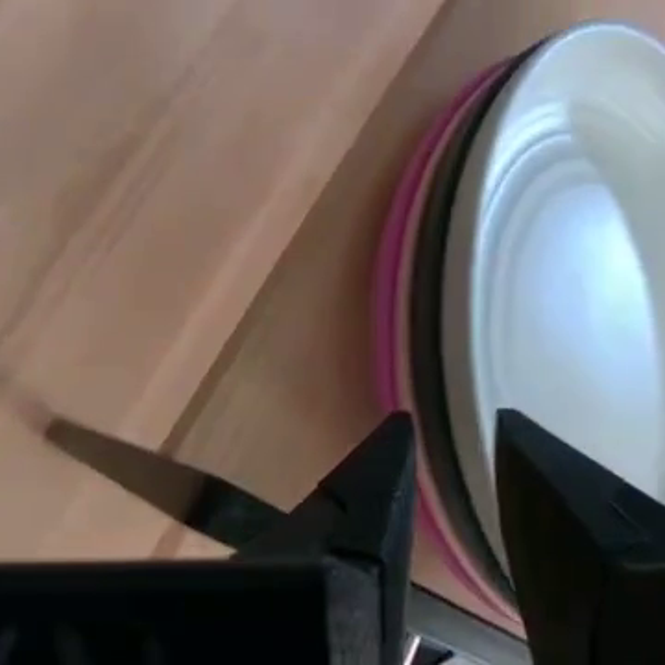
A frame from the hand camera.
sideways + vertical offset from gripper axis to the off-white plate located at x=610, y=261
(Unit: mm)
That's 64 mm to the right and 4 mm up.

What is the remaining forward travel for the fingers to reach the off-white plate in mm?
Approx. 117 mm.

